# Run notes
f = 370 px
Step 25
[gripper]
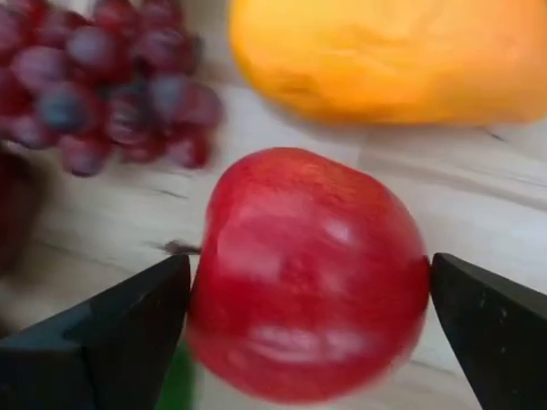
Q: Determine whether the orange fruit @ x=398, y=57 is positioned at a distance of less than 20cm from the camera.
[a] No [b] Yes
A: [b] Yes
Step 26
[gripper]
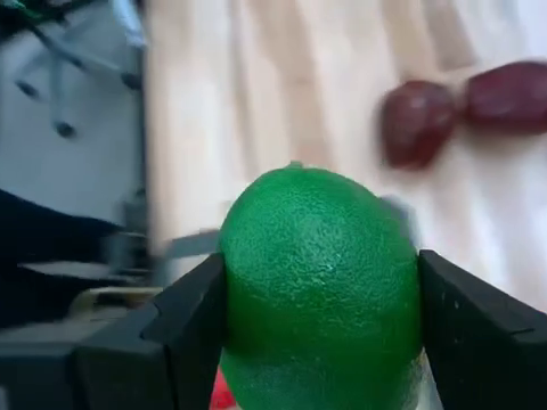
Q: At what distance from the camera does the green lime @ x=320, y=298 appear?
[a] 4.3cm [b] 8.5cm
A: [b] 8.5cm
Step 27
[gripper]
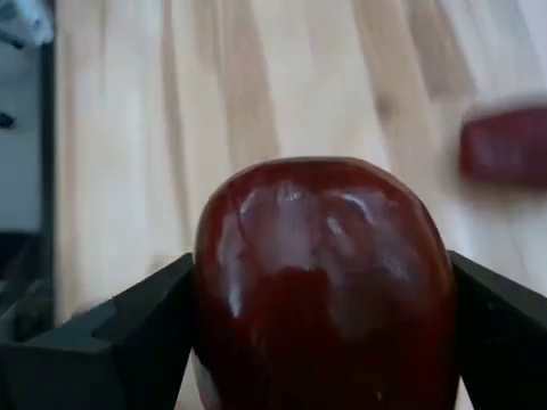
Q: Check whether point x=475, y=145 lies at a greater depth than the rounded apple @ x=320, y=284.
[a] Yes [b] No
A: [a] Yes
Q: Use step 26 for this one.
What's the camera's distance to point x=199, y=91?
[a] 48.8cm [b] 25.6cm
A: [a] 48.8cm
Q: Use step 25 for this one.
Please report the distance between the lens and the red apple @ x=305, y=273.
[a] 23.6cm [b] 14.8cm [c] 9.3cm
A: [c] 9.3cm
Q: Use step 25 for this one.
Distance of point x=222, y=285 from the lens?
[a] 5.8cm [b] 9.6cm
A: [b] 9.6cm
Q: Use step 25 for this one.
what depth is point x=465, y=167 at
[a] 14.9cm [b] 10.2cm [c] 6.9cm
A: [a] 14.9cm
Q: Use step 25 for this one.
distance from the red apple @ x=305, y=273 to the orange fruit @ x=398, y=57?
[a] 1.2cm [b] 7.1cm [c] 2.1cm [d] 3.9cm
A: [b] 7.1cm
